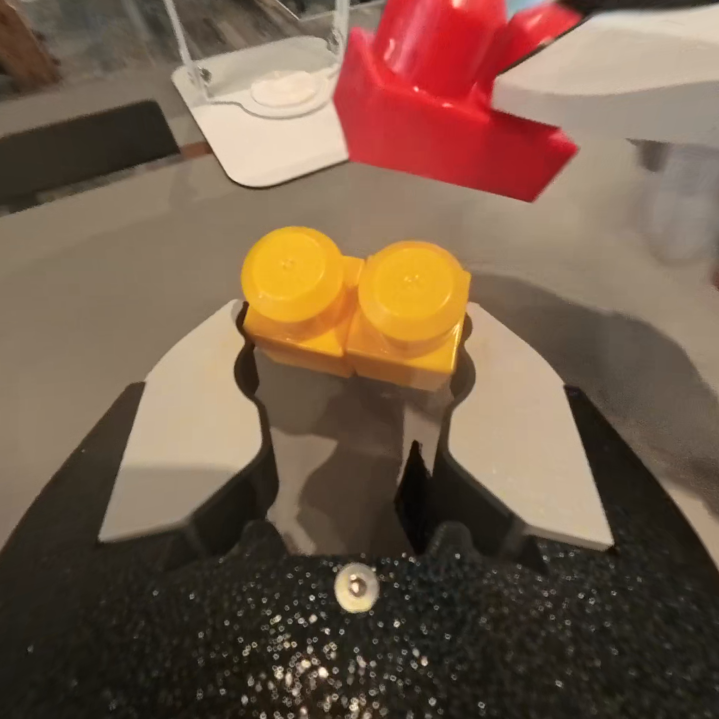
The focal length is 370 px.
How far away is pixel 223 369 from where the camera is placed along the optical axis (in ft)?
0.305

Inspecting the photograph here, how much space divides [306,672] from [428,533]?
0.420 feet

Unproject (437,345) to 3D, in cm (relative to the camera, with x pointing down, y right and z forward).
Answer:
(-0.4, 2.0, 9.9)

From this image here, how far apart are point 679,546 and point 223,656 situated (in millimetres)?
68

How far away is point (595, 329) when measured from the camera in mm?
209

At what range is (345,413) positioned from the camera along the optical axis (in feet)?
0.617

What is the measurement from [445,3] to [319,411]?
158 millimetres

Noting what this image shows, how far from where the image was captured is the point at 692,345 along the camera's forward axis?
0.204m

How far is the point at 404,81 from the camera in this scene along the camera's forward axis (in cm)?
7.9

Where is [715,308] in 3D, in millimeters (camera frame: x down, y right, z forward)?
(-31, 203, 215)

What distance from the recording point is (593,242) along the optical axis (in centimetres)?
24.0

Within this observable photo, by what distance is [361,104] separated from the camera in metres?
0.083

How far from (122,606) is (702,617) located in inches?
3.10

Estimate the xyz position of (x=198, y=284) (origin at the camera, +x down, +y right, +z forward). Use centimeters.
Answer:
(-4.8, -10.0, 22.6)

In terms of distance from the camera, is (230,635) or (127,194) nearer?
(230,635)

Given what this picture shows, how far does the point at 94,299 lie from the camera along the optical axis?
221mm

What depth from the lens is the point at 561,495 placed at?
0.224ft

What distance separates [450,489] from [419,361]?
0.036 meters

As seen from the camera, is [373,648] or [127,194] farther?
[127,194]

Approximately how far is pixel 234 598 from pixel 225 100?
388 mm
